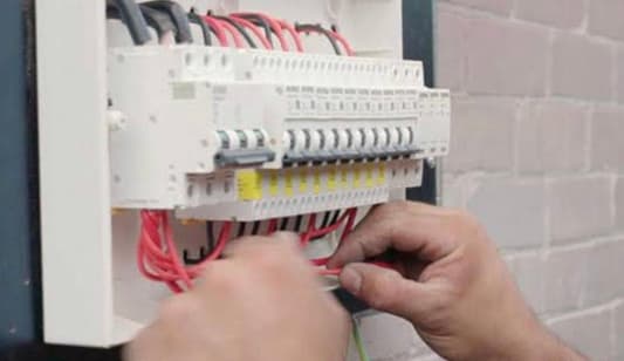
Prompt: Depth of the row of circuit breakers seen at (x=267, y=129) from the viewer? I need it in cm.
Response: 103.2

